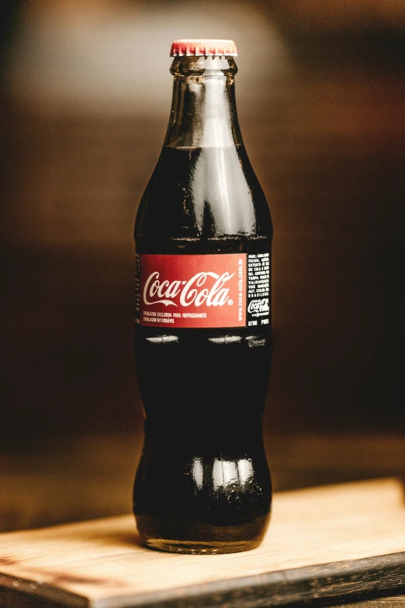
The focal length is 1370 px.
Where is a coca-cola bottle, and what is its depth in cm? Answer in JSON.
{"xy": [203, 323], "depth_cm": 63.3}
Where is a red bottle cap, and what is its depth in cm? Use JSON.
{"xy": [203, 47], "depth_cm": 63.4}
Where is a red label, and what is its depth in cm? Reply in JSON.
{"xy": [192, 290], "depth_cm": 63.1}
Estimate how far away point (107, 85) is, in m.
0.715
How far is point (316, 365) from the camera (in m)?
0.783
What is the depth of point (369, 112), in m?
0.787
